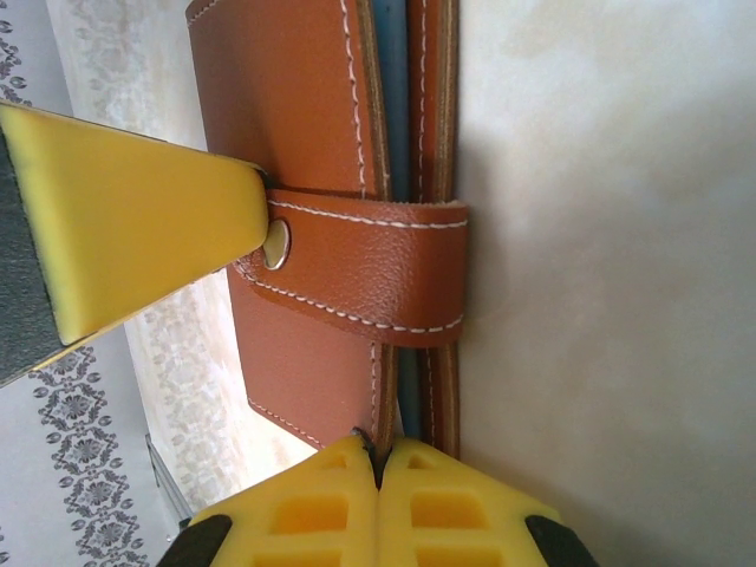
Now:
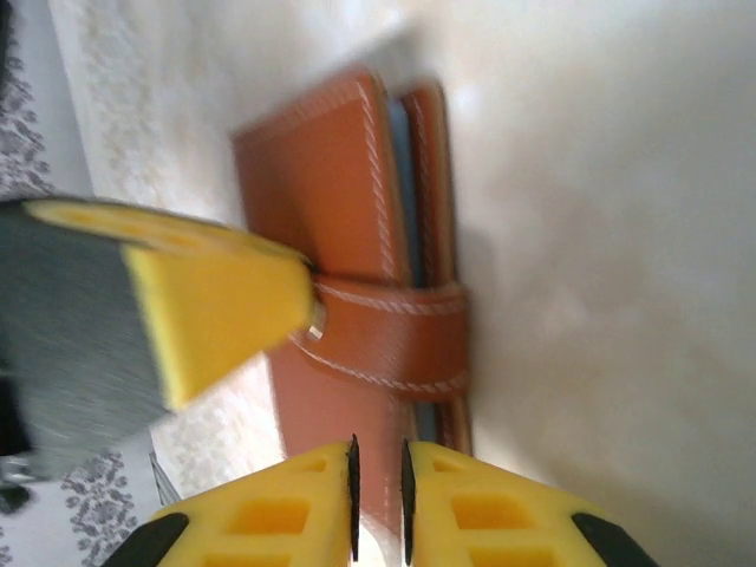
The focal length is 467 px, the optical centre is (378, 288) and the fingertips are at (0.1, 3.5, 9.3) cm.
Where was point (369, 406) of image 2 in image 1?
[344, 352]
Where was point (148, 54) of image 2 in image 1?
out of view
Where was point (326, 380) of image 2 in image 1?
[292, 318]
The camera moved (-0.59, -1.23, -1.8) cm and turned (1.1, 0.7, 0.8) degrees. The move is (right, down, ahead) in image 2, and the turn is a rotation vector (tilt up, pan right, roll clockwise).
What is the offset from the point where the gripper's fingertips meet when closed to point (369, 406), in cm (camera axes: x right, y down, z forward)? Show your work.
Same point in image 1: (344, 352)
Lens distortion: small
Without the rotation = (344, 352) rotated by (-1.1, -0.7, -0.8) degrees = (339, 362)
Shift in y = 362 - 406 = -44 px
Pixels from centre = 362 - 288 = 74 px
Depth = (focal length * move down - pixels from centre * move ahead) / shift = (467 * (-1.23) - 74 * (-1.8)) / (-44) = (-574.41 - (-133.2)) / (-44) = -441.21 / (-44) = 10.0 cm
Right of the camera = (x - centre x) * depth / focal length = (369 - 378) * 10.0 / 467 = -0.2 cm
Down from the camera = (y - centre y) * depth / focal length = (406 - 288) * 10.0 / 467 = 2.5 cm
From the fingertips = (right, down, depth) - fingertips = (-0.2, 2.5, 10.0) - (0.1, 3.5, 9.3) = (-0.3, -1.0, 0.7) cm
Is that point where the fingertips would close? maybe
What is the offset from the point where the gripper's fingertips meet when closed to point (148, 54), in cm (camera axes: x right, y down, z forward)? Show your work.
Same point in image 1: out of view, so can't triangulate
Estimated depth ~ 24.4 cm
Right of the camera ~ -12.2 cm
Down from the camera ~ -12.4 cm
From the fingertips = (right, down, depth) - fingertips = (-12.2, -12.4, 24.4) - (0.1, 3.5, 9.3) = (-12.3, -15.9, 15.1) cm
Is that point where the fingertips would close? no
